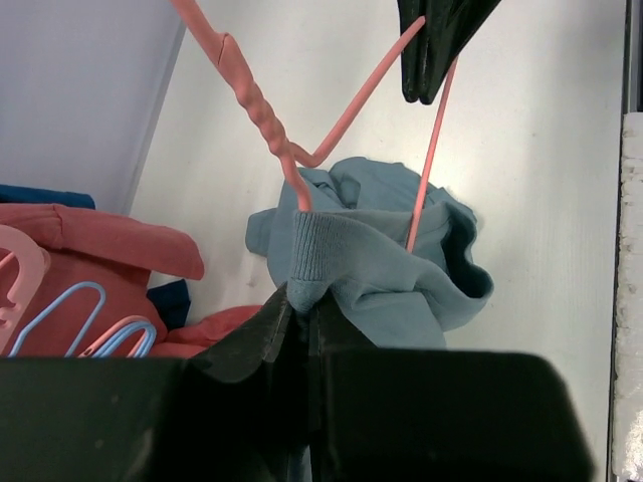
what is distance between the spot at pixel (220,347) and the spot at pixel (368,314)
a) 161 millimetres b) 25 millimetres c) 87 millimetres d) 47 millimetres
c
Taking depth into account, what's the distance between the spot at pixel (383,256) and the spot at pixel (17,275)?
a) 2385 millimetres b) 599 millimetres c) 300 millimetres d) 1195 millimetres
c
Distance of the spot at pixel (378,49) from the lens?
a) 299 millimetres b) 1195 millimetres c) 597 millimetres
c
